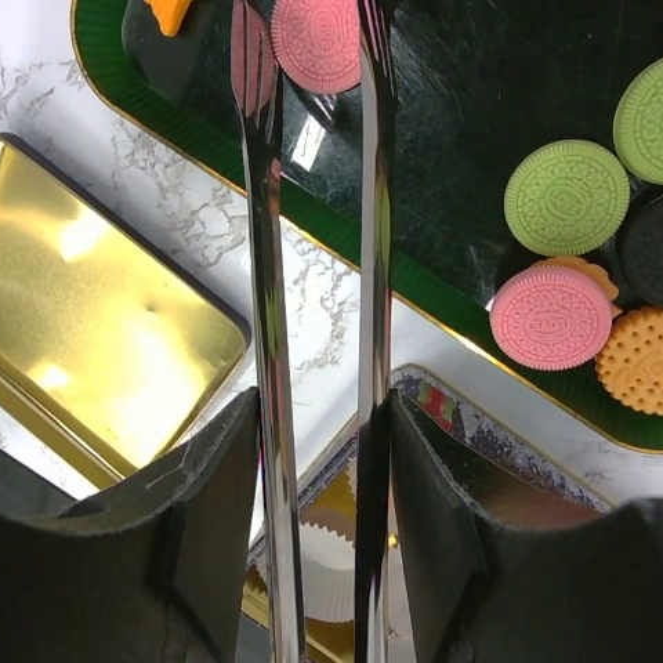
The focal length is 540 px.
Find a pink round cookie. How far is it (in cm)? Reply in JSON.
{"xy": [550, 311], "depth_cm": 20.8}
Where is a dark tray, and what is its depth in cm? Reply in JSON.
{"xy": [502, 76], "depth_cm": 20.1}
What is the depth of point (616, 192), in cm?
19.7
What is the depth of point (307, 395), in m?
0.295
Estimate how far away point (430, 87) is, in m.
0.210
